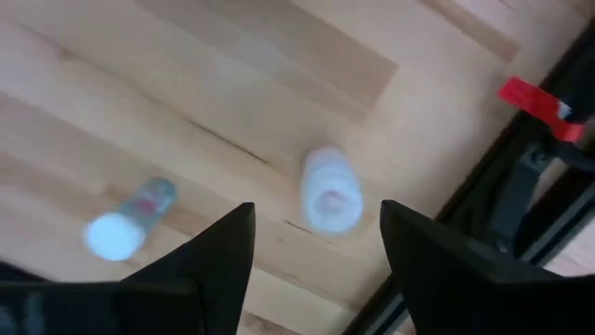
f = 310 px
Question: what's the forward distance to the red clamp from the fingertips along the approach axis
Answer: around 76 millimetres

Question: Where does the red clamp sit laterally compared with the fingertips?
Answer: 120 millimetres right

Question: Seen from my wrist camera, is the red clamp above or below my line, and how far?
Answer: 31 millimetres up

